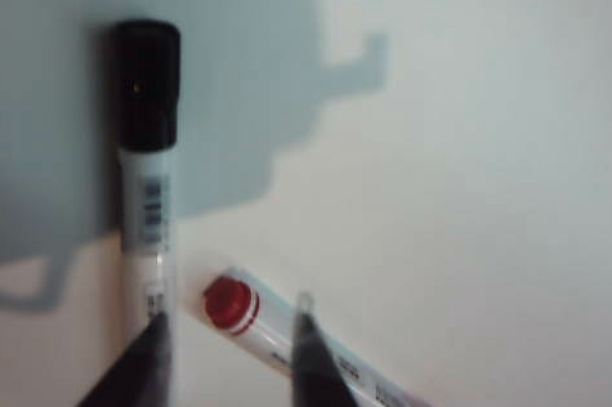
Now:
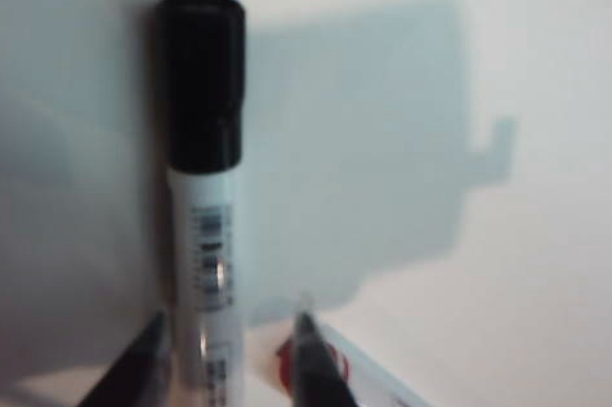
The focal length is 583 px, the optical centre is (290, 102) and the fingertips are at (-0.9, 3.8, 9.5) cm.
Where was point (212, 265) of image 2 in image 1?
[152, 221]
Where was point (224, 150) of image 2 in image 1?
[163, 135]
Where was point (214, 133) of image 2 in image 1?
[155, 122]
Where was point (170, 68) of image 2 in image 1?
[123, 76]
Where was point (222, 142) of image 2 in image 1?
[162, 129]
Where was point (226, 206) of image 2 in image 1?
[164, 176]
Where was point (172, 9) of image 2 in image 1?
[123, 33]
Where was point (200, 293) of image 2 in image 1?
[143, 242]
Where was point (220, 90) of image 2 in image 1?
[161, 92]
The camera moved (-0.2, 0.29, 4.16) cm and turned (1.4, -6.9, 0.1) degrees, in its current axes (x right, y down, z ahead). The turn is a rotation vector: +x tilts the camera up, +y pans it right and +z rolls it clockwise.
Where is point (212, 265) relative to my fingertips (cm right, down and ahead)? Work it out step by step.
Same point in image 1: (152, 221)
Lens distortion: small
Without the rotation = (152, 221) rotated by (-1.4, 6.9, -0.1) degrees = (224, 233)
Parallax in y = 233 − 265 = -32 px
Pixels from centre = 233 − 102 = 131 px
Depth = (focal length × move down − pixels from centre × move ahead) ÷ parallax = (583 × 0.29 − 131 × 4.16) ÷ (-32) = (169.07 − 544.96) ÷ (-32) = -375.89 ÷ (-32) = 11.7 cm
Right of the camera = (x − centre x) × depth ÷ focal length = (212 − 290) × 11.7 ÷ 583 = -1.6 cm
Down from the camera = (y − centre y) × depth ÷ focal length = (265 − 102) × 11.7 ÷ 583 = 3.3 cm
Offset = (right, down, depth) − fingertips = (-1.6, 3.3, 11.7) − (-0.9, 3.8, 9.5) = (-0.7, -0.5, 2.2) cm
Is that point where the fingertips would close? no
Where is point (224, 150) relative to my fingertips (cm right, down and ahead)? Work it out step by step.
Same point in image 1: (163, 135)
Lens distortion: small
Without the rotation = (163, 135) rotated by (-1.4, 6.9, -0.1) degrees = (235, 149)
Parallax in x = 235 − 224 = 11 px
Pixels from centre = 235 − 290 = -55 px
Depth = (focal length × move right − pixels from centre × move ahead) ÷ parallax = (583 × (-0.2) − (-55) × 4.16) ÷ 11 = (-116.6 − (-228.8)) ÷ 11 = 112.2 ÷ 11 = 10.2 cm
Right of the camera = (x − centre x) × depth ÷ focal length = (224 − 290) × 10.2 ÷ 583 = -1.2 cm
Down from the camera = (y − centre y) × depth ÷ focal length = (150 − 102) × 10.2 ÷ 583 = 0.8 cm
Offset = (right, down, depth) − fingertips = (-1.2, 0.8, 10.2) − (-0.9, 3.8, 9.5) = (-0.3, -3.0, 0.7) cm
Is that point where the fingertips would close? no
